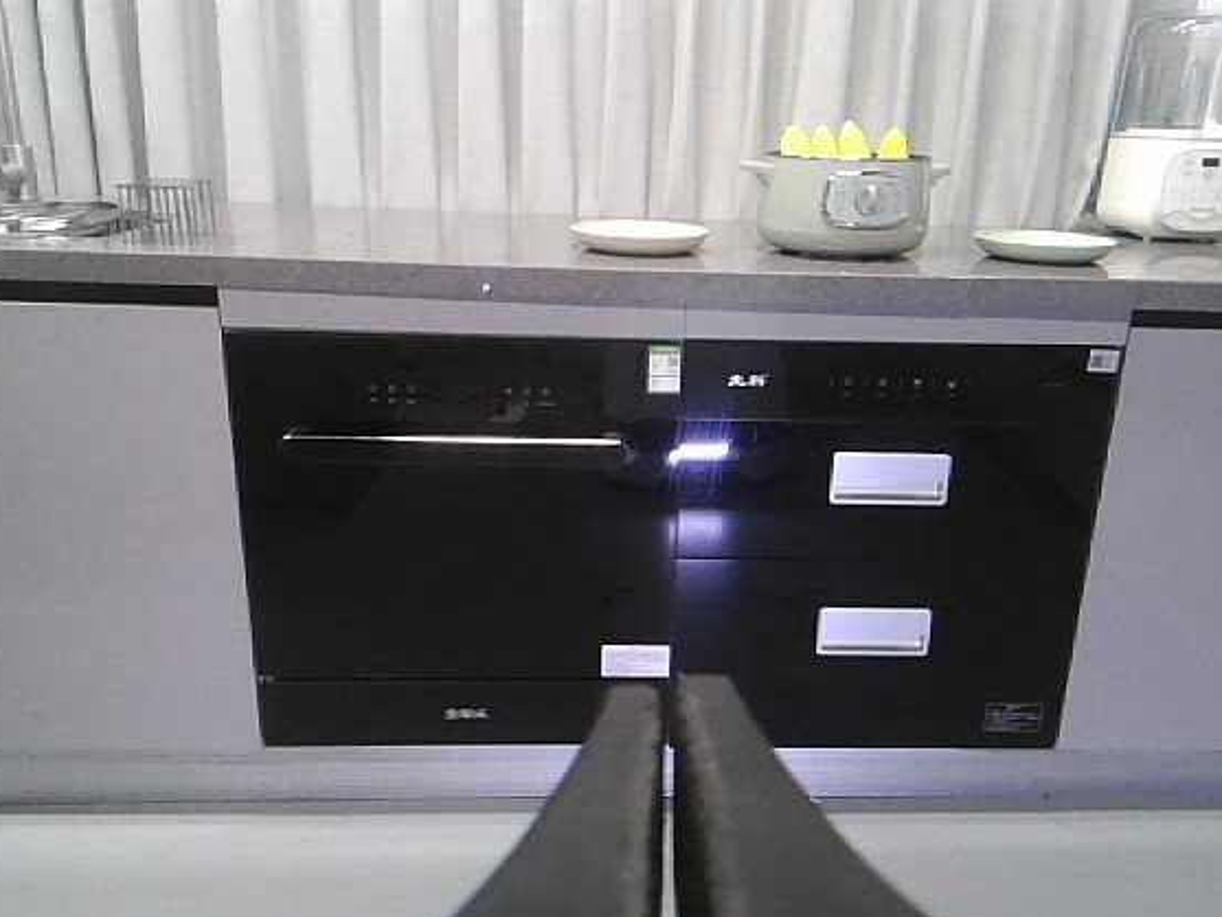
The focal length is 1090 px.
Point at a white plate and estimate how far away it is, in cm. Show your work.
Pixel: (639, 238)
Opposite edges: (573, 238), (705, 238)
Apparent span = 705 − 573 = 132 px
True span ≈ 17.9 cm
Distance = focal length × true span / apparent span = 1090 × 17.9 / 132 = 147.8 cm
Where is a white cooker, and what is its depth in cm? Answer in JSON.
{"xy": [1177, 130], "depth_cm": 182.7}
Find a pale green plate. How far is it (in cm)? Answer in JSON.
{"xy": [1045, 246], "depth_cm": 148.9}
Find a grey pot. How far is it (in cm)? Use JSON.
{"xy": [847, 207], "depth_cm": 144.3}
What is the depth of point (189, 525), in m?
1.452
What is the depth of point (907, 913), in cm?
7.3
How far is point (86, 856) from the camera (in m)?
1.494
